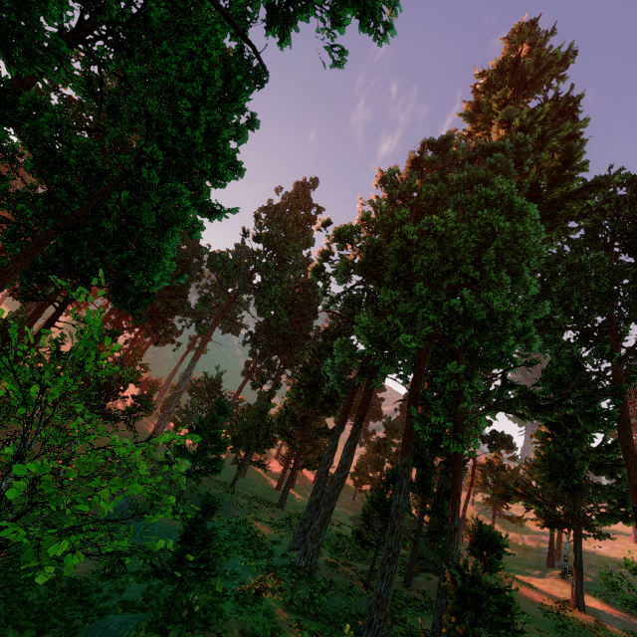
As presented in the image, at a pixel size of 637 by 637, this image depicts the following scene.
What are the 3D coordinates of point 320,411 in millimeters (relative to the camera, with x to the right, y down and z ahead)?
(294, 11012, 37688)

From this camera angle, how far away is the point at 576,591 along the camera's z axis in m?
24.0

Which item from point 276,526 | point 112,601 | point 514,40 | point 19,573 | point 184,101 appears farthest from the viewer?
point 514,40

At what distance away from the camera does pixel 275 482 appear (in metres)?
46.5

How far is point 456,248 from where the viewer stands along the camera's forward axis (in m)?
17.3

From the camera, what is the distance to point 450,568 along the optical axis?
426 inches

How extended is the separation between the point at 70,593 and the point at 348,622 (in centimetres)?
1149

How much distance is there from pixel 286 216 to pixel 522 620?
149 ft

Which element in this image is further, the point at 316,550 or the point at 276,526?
the point at 276,526

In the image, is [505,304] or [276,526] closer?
[505,304]

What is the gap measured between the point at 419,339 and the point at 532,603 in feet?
77.9

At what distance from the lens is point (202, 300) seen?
4584 centimetres

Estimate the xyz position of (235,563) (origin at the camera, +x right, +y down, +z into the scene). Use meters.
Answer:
(-4.36, 12.88, 16.72)

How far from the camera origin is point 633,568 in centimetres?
1956

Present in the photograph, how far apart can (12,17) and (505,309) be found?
61.3 ft

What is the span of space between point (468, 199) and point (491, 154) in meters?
5.66

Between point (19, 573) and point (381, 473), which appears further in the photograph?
point (381, 473)

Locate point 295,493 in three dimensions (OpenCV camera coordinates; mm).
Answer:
(-3243, 24217, 44156)

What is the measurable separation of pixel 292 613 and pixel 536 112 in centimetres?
4137

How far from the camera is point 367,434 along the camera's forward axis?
56.5m

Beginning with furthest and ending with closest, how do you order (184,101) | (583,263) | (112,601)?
(583,263) > (112,601) > (184,101)

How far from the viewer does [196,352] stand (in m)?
40.9

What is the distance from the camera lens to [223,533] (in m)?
20.2
